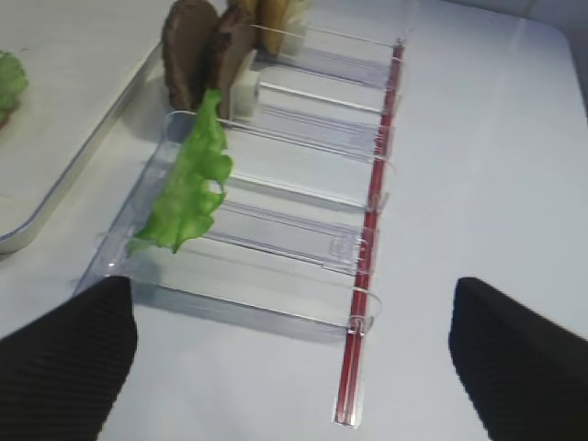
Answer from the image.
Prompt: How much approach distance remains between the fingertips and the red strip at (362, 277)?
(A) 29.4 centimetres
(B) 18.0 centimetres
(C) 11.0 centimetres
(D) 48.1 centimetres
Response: B

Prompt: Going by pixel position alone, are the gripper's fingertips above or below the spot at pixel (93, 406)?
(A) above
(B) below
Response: A

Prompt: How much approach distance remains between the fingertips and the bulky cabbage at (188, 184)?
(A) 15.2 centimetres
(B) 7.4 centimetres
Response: A

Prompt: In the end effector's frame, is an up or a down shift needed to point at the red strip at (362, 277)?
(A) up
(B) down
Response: B

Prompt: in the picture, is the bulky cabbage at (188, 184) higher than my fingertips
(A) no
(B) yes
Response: B

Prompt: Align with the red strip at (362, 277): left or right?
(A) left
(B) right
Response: B

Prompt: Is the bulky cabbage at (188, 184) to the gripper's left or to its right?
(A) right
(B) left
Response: B

